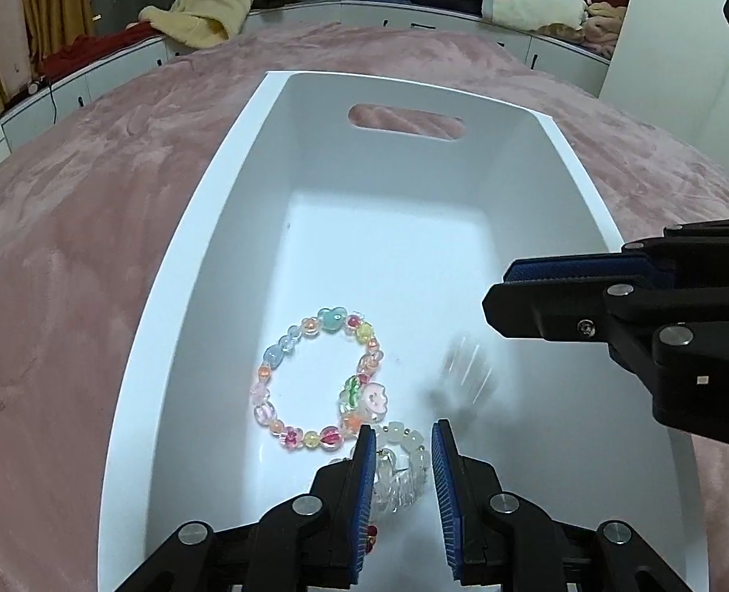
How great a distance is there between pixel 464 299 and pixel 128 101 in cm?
76.1

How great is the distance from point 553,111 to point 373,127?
32.8 centimetres

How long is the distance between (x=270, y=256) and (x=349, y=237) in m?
0.061

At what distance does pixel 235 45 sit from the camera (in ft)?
2.558

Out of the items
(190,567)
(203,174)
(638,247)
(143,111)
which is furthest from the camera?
(143,111)

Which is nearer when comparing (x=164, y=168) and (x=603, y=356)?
(x=603, y=356)

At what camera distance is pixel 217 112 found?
36.6cm

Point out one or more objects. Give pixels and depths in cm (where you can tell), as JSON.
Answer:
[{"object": "pearl earring", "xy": [465, 372], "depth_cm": 20.2}, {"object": "colourful bead bracelet", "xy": [317, 378]}, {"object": "white bin", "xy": [195, 287], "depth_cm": 10.5}, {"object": "clear bead bracelet", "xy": [402, 463]}]

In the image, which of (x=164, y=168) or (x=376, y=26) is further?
(x=376, y=26)

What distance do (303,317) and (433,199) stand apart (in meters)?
0.137

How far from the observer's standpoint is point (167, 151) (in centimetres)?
31.1

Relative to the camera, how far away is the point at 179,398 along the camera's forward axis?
3.69 inches

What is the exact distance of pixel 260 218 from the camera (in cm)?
18.4

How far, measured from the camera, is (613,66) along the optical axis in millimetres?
870

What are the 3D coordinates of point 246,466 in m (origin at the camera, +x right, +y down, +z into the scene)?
(-0.058, 0.080, 0.159)

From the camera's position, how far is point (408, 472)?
16.6cm

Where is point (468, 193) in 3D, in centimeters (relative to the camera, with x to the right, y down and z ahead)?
(7.7, -8.0, 27.0)

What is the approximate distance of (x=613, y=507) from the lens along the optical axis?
104 millimetres
